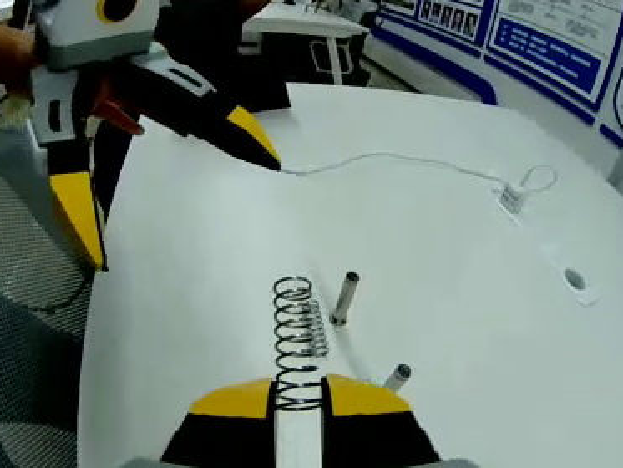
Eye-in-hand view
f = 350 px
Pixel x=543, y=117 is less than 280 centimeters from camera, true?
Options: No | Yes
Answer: Yes
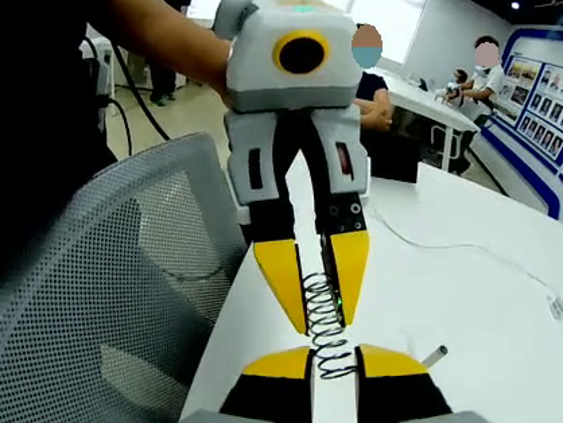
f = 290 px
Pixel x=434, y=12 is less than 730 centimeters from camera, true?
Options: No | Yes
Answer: Yes
